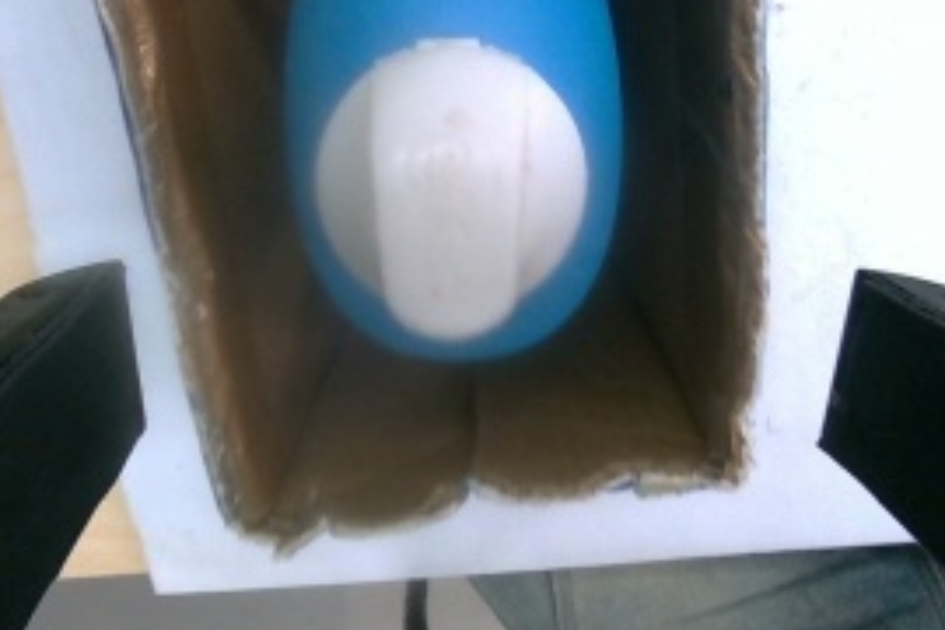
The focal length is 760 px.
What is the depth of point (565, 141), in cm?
8.8
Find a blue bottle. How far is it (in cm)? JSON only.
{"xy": [453, 99], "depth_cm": 8.5}
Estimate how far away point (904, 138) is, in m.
0.267
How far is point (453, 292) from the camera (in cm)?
8.9
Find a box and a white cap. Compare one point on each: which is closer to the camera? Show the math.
Box: pixel (358, 435), depth ≈ 16.9 cm
White cap: pixel (449, 176), depth ≈ 8.5 cm
Compare the depths: 8.5 < 16.9
Answer: white cap
